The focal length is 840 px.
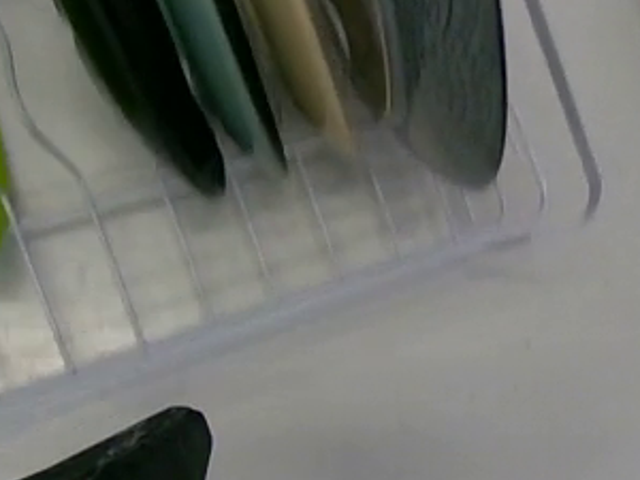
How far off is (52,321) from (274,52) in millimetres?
158

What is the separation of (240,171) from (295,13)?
0.131m

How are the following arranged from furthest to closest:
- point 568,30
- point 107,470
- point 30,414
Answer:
point 568,30 → point 30,414 → point 107,470

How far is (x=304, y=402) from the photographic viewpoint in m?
0.393

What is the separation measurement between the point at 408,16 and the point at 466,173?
64 millimetres

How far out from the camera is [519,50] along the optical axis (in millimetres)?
446

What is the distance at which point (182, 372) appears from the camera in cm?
38.6

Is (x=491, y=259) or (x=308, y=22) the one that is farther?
(x=491, y=259)

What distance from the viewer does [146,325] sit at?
386 mm

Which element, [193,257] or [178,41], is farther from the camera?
[193,257]

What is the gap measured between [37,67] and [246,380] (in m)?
0.163

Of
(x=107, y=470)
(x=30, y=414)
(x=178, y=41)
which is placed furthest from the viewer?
(x=30, y=414)

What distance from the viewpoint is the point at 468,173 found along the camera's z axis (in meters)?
0.301

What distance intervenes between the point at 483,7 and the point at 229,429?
229 mm

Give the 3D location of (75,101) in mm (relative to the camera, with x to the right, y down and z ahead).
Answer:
(-104, -59, 396)

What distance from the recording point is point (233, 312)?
15.54 inches

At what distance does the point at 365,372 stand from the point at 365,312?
0.029 meters

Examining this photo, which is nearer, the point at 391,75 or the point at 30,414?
the point at 391,75

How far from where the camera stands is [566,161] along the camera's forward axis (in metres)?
0.442

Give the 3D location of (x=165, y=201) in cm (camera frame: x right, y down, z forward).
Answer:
(-6.8, -1.6, 39.7)

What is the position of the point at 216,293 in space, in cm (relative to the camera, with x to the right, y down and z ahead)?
(-4.6, 2.5, 39.4)

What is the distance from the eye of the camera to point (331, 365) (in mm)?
399

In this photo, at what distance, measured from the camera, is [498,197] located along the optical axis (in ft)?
1.409
